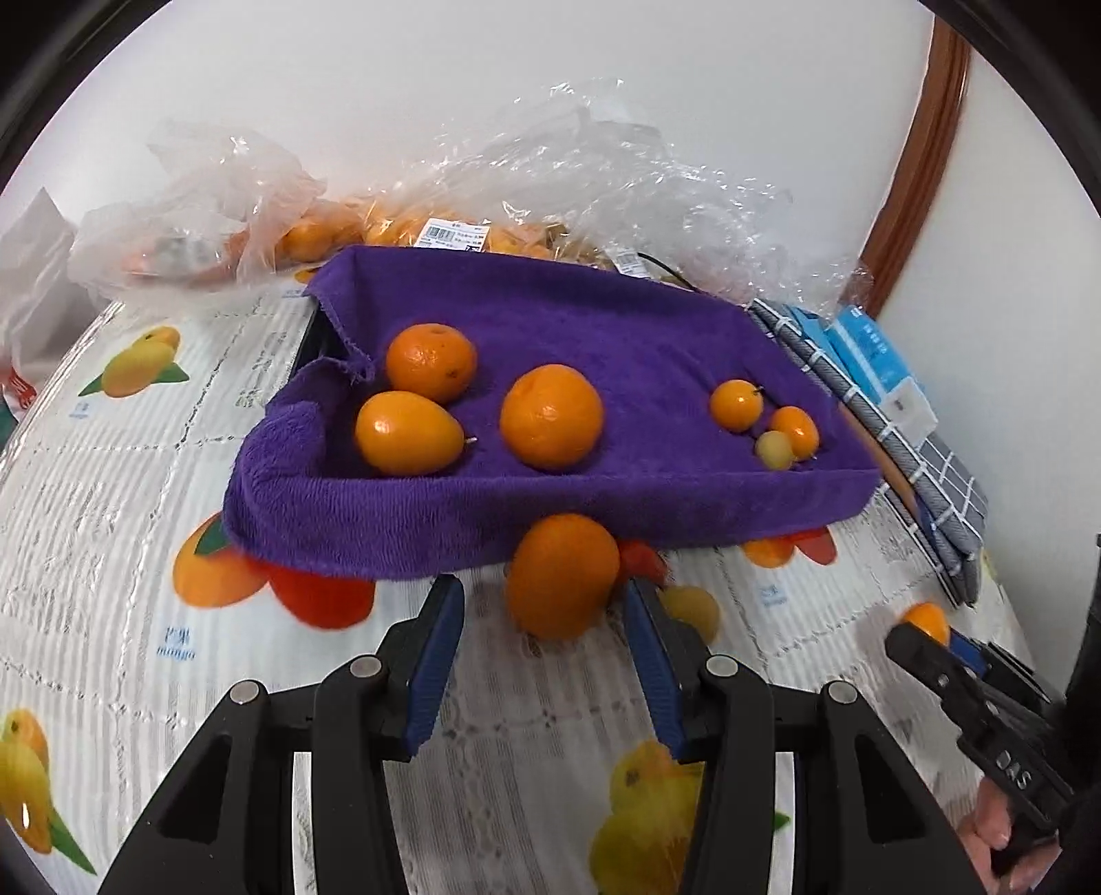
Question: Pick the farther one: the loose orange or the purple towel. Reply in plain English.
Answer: Of the two, the loose orange and the purple towel, the farther is the purple towel.

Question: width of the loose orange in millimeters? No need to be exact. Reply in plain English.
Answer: A grasp on the loose orange requires a jaw opening of about 31 mm.

